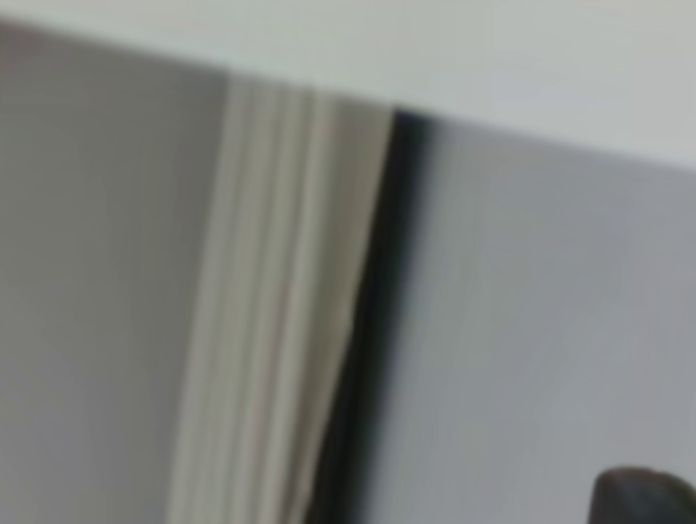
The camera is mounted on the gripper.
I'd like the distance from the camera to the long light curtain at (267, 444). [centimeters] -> Roughly 122.7cm from the viewpoint.
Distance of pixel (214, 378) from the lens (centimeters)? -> Roughly 128.1cm.
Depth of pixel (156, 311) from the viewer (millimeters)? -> 1479mm.
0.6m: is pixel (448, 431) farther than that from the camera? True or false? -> True.
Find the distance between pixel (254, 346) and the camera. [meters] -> I'd say 1.246m.
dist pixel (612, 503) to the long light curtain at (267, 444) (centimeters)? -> Just about 111.9cm.
